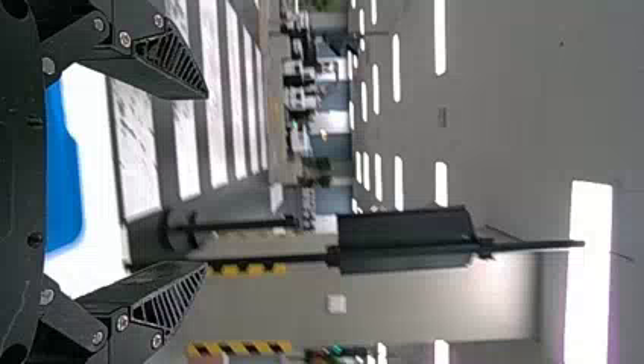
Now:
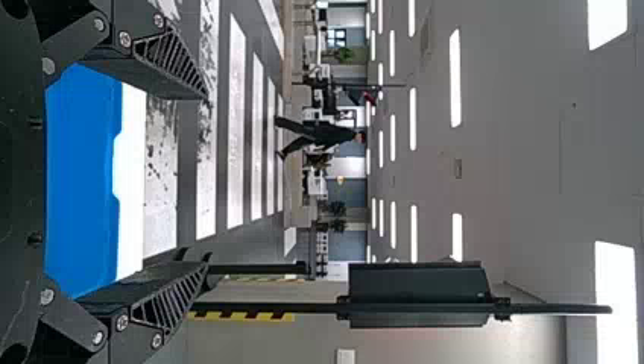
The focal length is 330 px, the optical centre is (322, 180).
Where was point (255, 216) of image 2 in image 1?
[240, 173]
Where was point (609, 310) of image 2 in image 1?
[583, 243]
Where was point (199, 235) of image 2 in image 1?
[184, 195]
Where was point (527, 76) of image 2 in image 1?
[514, 16]
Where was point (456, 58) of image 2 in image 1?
[441, 0]
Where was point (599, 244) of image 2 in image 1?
[576, 184]
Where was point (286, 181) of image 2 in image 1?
[269, 138]
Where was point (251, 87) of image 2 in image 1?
[225, 38]
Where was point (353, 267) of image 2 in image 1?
[341, 217]
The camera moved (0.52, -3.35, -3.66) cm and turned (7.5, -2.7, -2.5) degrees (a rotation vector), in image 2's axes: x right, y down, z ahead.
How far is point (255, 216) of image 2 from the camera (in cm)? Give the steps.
Same point in image 1: (240, 173)
Lens distortion: small
Without the rotation = (240, 173) rotated by (-7.5, 2.7, 2.5) degrees = (255, 213)
Disparity in y = 213 − 216 = -3 px, too small to triangulate
Depth ≈ 450.4 cm
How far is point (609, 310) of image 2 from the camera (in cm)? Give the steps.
Same point in image 1: (583, 243)
Lens distortion: small
Without the rotation = (583, 243) rotated by (-7.5, 2.7, 2.5) degrees = (616, 306)
Disparity in x = 616 − 609 = 7 px, too small to triangulate
Depth ≈ 156.4 cm
